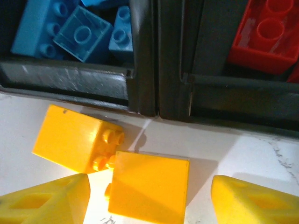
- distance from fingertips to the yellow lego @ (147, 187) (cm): 0.3
